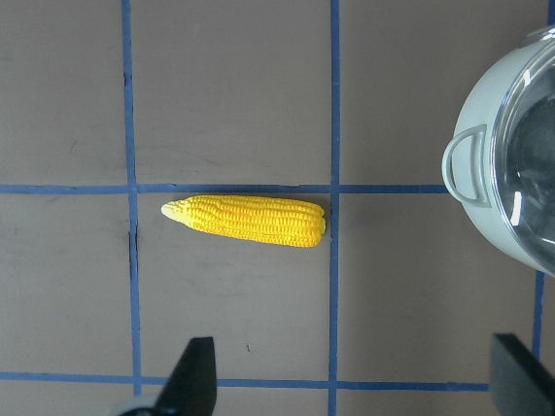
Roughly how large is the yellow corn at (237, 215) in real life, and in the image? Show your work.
Physical size ≈ 18.6 cm
Opposite edges: (161, 207), (324, 226)
Size in the image = √((324 − 161)² + (226 − 207)²) = 164 px
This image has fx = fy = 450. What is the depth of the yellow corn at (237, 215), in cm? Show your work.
Depth = focal length × physical size / size in the image = 450 × 18.6 / 164 = 51.0 cm
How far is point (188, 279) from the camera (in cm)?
54.1
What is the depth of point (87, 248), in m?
0.542
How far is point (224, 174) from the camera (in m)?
0.529
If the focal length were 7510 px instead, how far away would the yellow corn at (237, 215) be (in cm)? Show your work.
Depth = focal length × physical size / size in the image = 7510 × 18.6 / 164 = 851.7 cm
